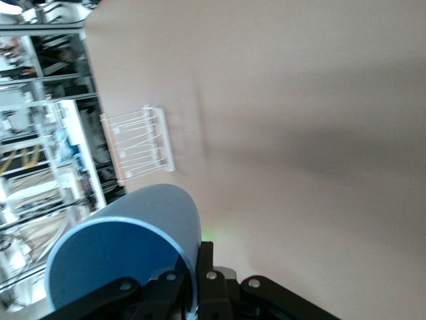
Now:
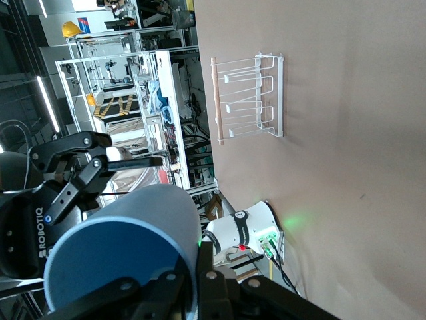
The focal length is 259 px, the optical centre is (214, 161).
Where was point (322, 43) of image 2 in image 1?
[184, 99]
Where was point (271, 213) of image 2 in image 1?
hidden
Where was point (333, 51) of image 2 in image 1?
[190, 104]
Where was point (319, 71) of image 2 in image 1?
[186, 118]
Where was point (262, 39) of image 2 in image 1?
[146, 94]
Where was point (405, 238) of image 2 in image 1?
[256, 231]
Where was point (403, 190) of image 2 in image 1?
[247, 197]
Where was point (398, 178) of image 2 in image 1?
[243, 189]
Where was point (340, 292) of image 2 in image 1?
hidden
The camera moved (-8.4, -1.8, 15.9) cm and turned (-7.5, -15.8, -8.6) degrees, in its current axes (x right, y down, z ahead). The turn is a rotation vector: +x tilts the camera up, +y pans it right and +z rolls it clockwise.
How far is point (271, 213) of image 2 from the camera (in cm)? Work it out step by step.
In image 1: hidden, so can't triangulate
Depth by eye ≈ 95.2 cm
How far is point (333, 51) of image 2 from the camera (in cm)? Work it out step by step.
In image 1: (190, 104)
Lens distortion: small
Corrected for the turn = (190, 104) rotated by (7.5, 15.8, 8.6) degrees = (274, 68)
Shift in x = 274 - 333 = -59 px
Pixels from centre = 274 - 214 = 60 px
Depth = (focal length * move right - pixels from centre * move ahead) / shift = (259 * (-8.4) - 60 * 15.9) / (-59) = (-2175.6 - 954) / (-59) = -3129.6 / (-59) = 53.0 cm
